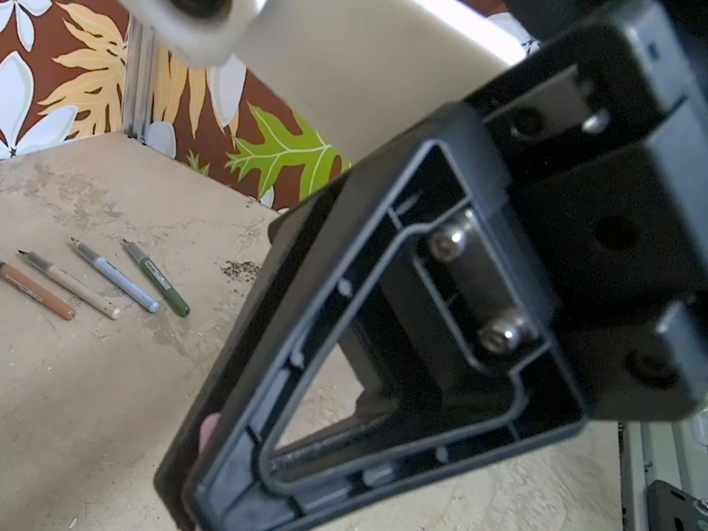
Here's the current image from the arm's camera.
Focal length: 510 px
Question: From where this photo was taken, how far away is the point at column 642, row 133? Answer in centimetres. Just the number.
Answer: 10.5

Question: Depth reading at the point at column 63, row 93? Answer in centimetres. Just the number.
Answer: 64.0

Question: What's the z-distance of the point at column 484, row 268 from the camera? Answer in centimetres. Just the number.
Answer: 10.8

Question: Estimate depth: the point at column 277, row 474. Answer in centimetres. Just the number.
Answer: 8.9

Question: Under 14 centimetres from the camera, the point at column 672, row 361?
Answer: Yes

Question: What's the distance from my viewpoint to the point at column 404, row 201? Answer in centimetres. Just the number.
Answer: 10.4

